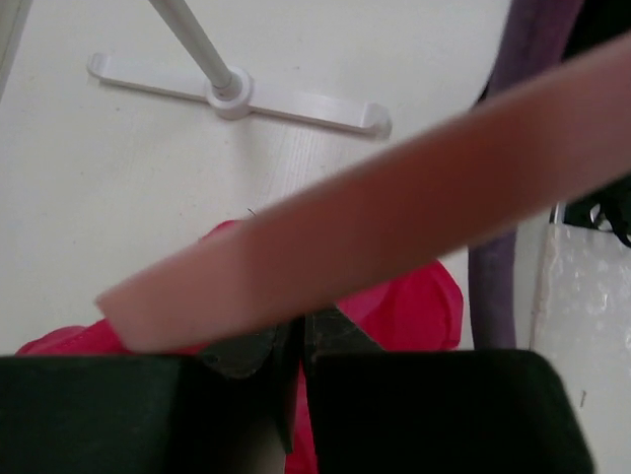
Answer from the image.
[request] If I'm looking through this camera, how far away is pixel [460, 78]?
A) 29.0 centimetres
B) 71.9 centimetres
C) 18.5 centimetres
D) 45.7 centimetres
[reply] D) 45.7 centimetres
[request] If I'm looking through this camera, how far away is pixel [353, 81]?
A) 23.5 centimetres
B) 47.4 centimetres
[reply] B) 47.4 centimetres
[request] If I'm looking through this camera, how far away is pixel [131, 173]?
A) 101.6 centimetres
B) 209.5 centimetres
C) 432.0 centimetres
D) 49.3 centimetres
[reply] D) 49.3 centimetres
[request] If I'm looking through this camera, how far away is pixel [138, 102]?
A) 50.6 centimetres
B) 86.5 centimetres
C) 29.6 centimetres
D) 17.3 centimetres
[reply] A) 50.6 centimetres
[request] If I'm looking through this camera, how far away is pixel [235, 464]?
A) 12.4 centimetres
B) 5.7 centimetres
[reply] B) 5.7 centimetres
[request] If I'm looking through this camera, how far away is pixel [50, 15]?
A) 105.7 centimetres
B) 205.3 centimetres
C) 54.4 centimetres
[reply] C) 54.4 centimetres
